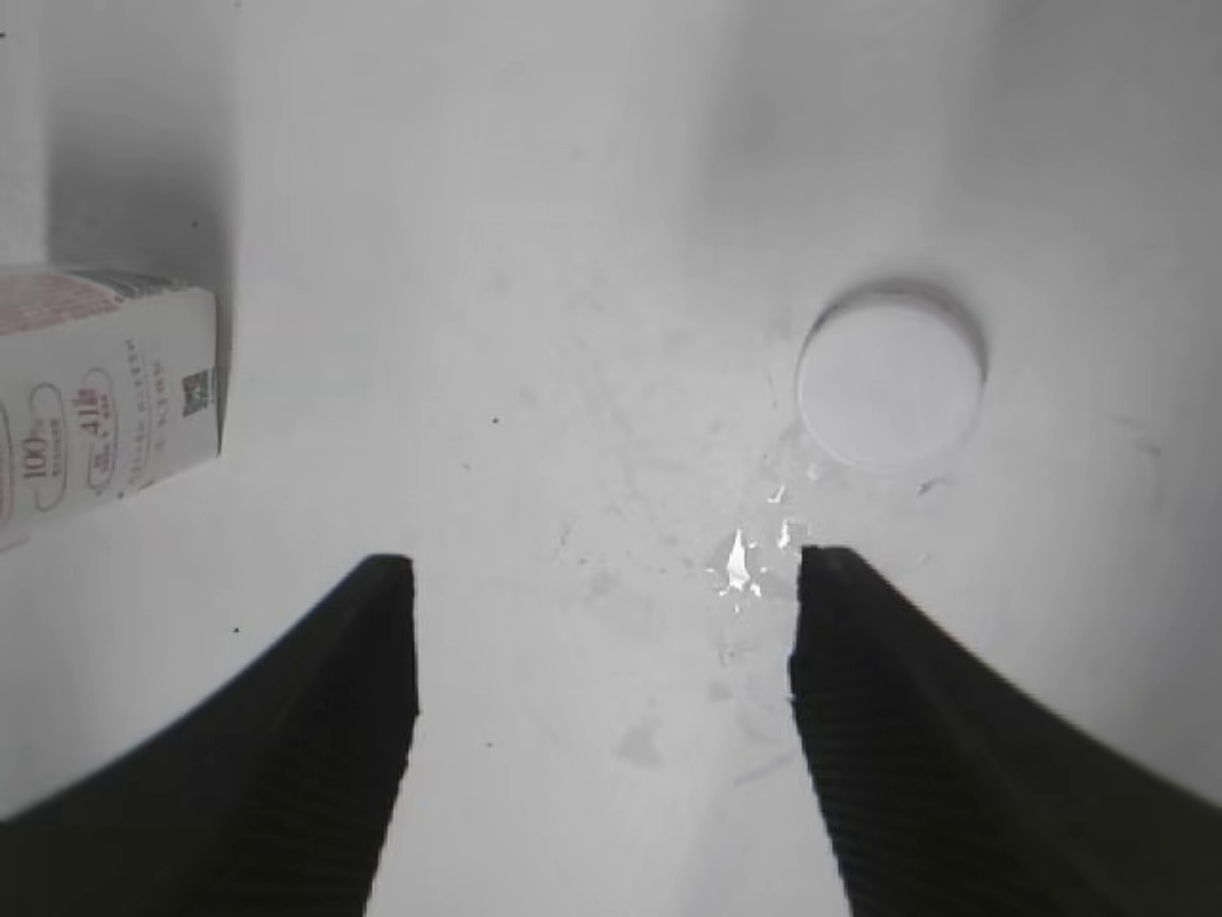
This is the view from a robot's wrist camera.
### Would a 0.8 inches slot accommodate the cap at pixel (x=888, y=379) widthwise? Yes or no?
No

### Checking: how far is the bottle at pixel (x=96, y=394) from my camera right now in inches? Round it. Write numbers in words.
Nine inches

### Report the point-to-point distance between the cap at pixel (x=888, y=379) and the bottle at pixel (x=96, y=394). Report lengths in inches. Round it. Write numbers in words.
Seven inches

